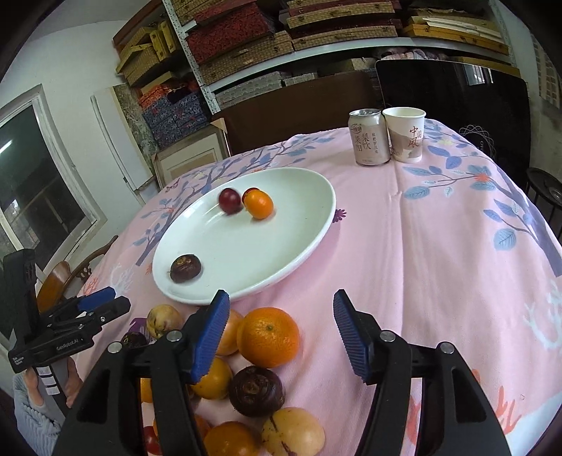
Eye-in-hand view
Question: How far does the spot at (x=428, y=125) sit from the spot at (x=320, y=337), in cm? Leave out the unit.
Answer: 51.3

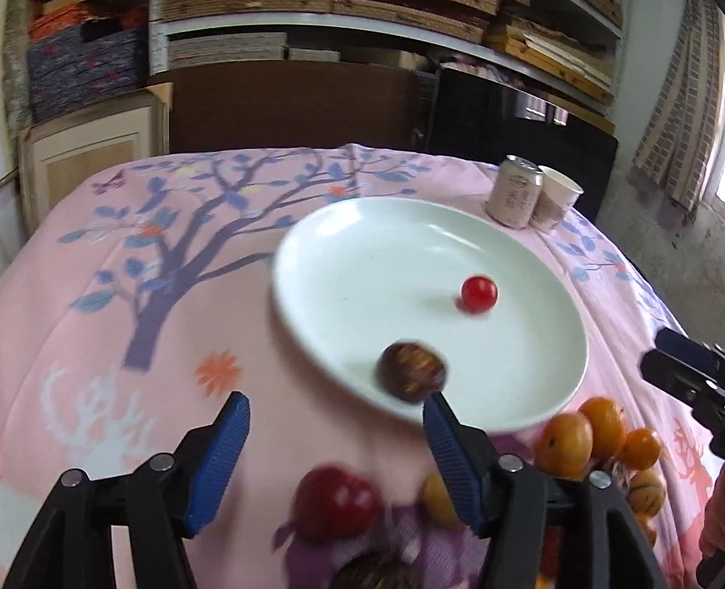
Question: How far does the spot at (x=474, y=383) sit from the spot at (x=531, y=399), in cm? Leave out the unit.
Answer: 4.3

